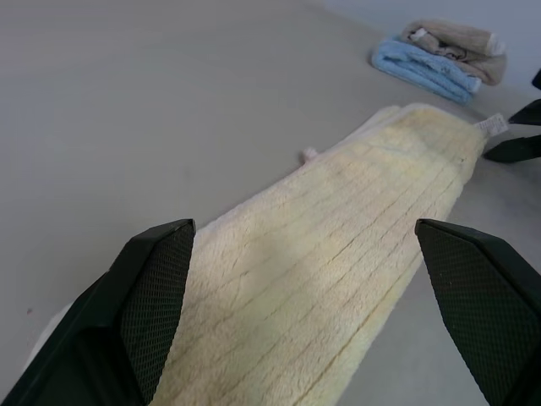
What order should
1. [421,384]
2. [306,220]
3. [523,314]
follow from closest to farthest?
[523,314], [421,384], [306,220]

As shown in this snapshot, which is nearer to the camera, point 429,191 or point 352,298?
point 352,298

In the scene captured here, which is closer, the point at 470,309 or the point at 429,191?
the point at 470,309

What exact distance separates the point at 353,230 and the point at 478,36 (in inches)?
17.54

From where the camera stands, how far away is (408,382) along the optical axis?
17.5cm

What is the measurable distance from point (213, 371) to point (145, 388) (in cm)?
9.1

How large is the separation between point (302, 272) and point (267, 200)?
2.44 inches

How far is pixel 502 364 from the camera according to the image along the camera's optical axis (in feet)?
0.215

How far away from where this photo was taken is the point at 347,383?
16.3cm

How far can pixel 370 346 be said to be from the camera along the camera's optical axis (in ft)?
0.606

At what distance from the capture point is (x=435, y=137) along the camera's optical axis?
36.2cm

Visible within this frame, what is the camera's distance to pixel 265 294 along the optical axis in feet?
0.595

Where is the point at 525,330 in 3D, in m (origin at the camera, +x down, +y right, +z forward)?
(0.023, 0.047, 0.060)

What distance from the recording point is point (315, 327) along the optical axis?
17.5 centimetres

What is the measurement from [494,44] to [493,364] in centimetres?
57.2

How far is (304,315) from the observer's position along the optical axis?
0.584 feet

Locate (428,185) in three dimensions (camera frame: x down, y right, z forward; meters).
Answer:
(-0.016, 0.140, 0.295)
